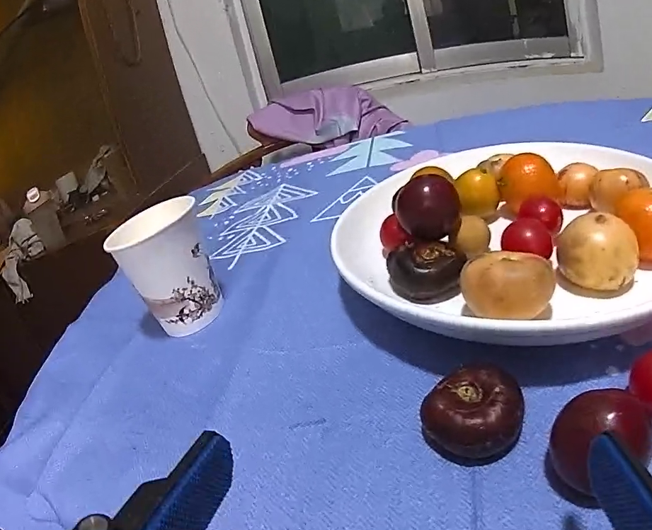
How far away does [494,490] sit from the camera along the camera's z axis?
0.138 m

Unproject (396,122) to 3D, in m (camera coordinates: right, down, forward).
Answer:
(0.159, -0.348, 1.012)

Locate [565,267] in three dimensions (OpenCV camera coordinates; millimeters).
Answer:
(123, -1, 202)

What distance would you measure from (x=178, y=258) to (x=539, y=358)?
227 millimetres

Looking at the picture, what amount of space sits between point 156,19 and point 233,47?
0.956 feet

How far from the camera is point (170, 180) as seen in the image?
4.012 feet

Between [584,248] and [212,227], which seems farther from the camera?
[212,227]

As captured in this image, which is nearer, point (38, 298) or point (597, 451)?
point (597, 451)

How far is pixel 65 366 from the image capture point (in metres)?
0.309

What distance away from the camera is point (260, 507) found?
164 mm

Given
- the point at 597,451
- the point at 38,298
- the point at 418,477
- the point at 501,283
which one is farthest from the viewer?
the point at 38,298

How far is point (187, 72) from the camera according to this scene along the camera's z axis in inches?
52.39

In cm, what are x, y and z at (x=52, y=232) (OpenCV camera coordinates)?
(-80.9, -11.7, 109.5)

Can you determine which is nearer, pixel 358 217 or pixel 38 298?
pixel 358 217

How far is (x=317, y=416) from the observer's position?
0.658 ft

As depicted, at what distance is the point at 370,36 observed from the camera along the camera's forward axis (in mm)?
1361

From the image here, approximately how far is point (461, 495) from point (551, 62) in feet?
4.849

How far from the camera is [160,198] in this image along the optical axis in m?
1.148

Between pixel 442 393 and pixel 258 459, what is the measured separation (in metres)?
0.091

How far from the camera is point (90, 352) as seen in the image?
0.319m

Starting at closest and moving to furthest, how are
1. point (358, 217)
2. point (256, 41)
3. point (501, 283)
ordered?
1. point (501, 283)
2. point (358, 217)
3. point (256, 41)

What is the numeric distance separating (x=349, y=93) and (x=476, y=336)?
102.4 centimetres

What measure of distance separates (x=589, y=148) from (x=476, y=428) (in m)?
0.284
